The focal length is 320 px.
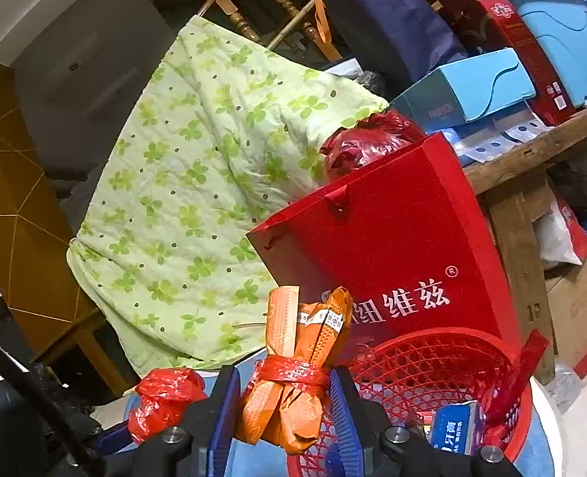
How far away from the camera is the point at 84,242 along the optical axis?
1.30 m

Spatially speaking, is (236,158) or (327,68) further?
(327,68)

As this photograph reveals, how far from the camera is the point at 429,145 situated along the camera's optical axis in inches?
11.72

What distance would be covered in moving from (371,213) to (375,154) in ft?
0.74

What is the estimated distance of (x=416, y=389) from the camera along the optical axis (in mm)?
353

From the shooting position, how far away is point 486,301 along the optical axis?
0.31 m

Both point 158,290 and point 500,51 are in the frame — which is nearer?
point 500,51

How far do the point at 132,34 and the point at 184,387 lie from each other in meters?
3.41

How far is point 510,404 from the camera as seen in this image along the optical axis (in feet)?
0.64

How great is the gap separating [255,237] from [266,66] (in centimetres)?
77.8

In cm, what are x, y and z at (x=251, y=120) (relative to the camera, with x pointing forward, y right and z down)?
(93.5, -12.5, -36.6)

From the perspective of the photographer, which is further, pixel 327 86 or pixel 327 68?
pixel 327 68

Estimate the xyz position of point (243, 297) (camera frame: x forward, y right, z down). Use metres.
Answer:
(1.203, -0.189, 0.222)

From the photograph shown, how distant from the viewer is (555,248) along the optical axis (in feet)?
1.86

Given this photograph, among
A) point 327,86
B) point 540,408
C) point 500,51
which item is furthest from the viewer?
point 327,86

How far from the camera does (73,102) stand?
8.275ft

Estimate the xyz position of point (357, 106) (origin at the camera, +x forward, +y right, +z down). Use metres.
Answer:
(0.701, 0.150, -0.313)

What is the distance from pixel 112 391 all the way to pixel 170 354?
13.17 inches

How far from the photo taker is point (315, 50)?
1395 millimetres

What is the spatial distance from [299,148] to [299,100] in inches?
5.36

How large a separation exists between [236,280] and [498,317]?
1.04 m

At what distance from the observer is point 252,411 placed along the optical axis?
0.337ft

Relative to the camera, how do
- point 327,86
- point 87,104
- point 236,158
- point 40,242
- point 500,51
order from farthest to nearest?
point 87,104 > point 40,242 > point 236,158 > point 327,86 > point 500,51
